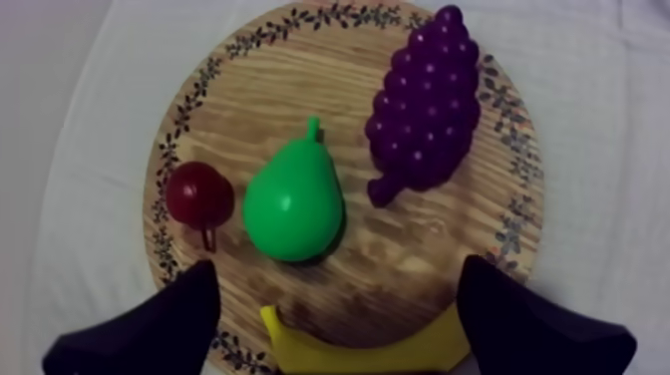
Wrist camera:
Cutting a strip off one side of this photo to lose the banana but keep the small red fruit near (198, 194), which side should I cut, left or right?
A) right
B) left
A)
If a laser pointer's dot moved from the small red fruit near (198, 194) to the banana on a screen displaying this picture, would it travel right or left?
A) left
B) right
B)
